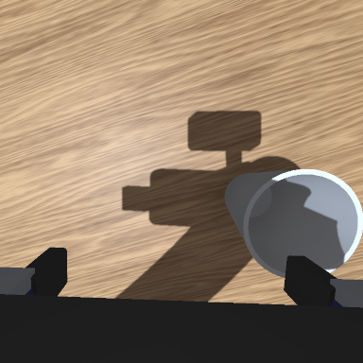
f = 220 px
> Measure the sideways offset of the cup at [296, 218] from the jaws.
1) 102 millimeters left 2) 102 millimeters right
2
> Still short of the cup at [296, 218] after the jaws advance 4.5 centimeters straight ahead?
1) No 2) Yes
2
